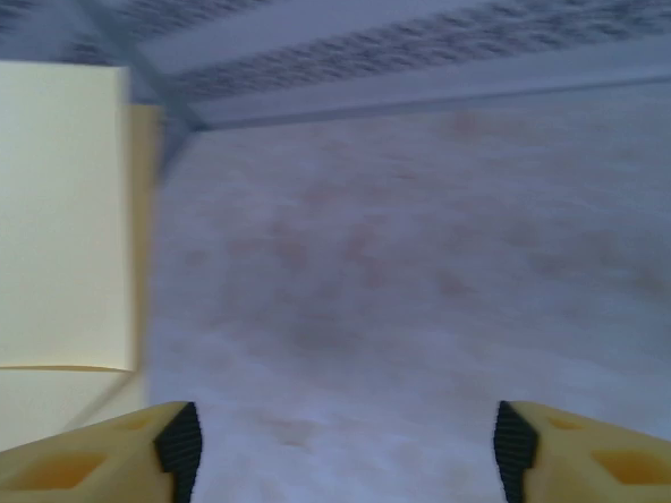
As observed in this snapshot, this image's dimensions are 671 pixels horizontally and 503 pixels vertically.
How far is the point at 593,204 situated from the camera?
1.320 ft

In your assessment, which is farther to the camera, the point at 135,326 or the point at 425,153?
the point at 425,153

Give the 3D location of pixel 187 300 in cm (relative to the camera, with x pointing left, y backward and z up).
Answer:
(19.7, -59.9, -6.6)

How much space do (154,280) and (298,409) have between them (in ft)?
1.150

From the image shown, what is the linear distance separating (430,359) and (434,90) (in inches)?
15.11

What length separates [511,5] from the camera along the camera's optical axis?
473 mm

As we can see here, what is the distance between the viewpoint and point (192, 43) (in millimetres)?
744

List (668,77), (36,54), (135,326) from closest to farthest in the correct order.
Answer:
(135,326), (668,77), (36,54)

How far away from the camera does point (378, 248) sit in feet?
1.622

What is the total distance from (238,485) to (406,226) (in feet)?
1.009

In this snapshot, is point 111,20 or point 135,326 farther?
point 111,20

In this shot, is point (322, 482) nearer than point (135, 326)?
No

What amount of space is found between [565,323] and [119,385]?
32.5 centimetres

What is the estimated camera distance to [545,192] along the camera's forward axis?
434mm

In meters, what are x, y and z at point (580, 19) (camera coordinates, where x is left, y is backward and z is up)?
(-0.255, -0.454, 0.241)

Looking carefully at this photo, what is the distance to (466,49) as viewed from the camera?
537 millimetres

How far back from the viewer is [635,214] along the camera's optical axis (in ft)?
1.239

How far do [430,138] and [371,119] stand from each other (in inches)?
4.62

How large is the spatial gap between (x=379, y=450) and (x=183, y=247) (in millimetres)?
445

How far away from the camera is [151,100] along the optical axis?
862 mm

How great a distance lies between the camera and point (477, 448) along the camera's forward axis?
0.331m

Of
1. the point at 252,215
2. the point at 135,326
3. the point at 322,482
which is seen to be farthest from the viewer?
the point at 252,215

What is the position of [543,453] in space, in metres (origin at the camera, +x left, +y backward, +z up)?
(-0.034, -0.072, -0.033)
